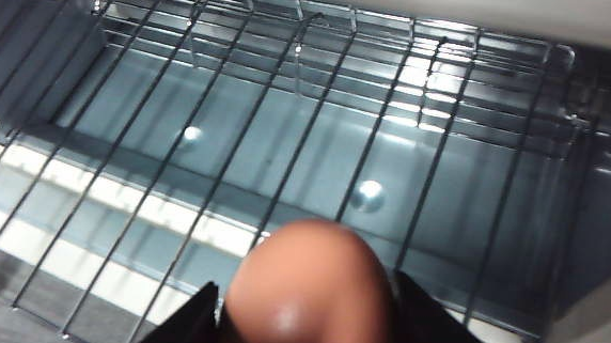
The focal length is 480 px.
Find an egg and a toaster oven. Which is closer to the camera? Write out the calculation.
Egg: at (306, 331), depth ≈ 10.1 cm
Toaster oven: at (153, 115), depth ≈ 27.5 cm
Depths: 10.1 < 27.5
Closer to the camera: egg
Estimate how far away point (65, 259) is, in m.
0.230
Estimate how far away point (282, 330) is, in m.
0.102
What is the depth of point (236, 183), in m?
0.246
